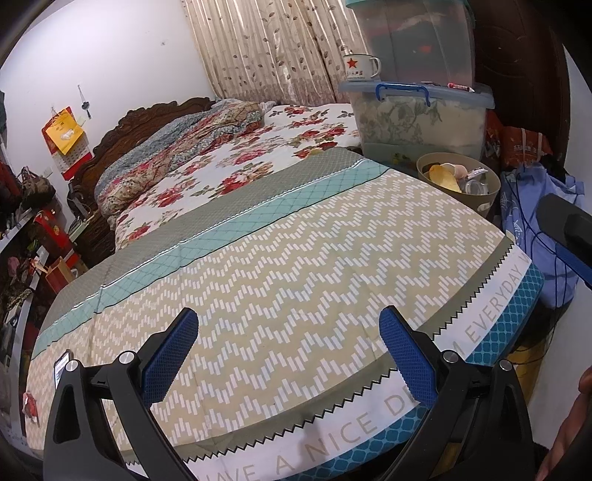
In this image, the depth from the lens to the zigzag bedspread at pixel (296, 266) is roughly 306 millimetres.
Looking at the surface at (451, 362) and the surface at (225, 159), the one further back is the surface at (225, 159).
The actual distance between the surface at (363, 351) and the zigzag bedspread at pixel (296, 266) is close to 146 millimetres.
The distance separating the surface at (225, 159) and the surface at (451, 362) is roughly 1215 millimetres.
